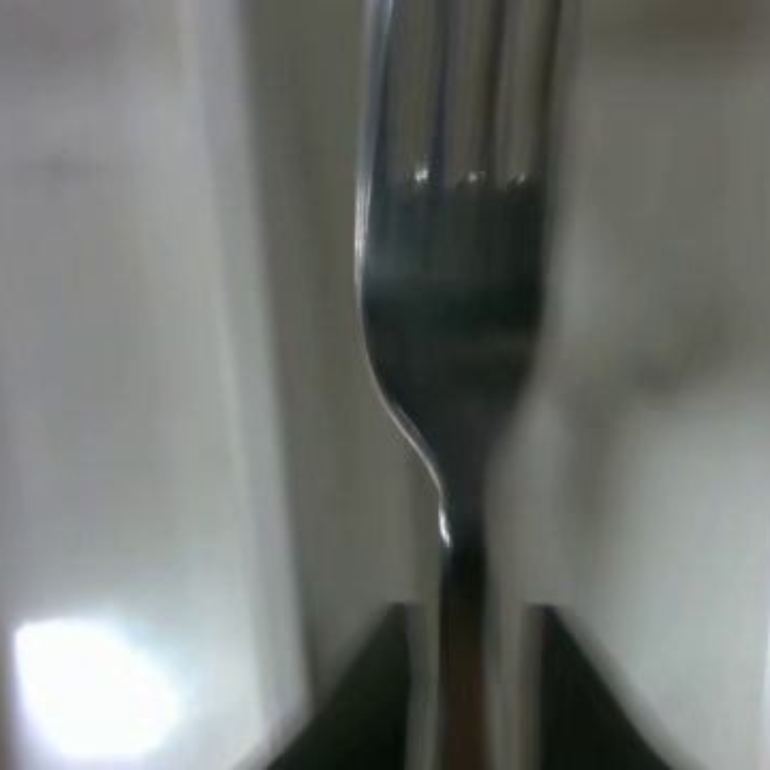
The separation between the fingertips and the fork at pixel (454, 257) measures 5.9cm.
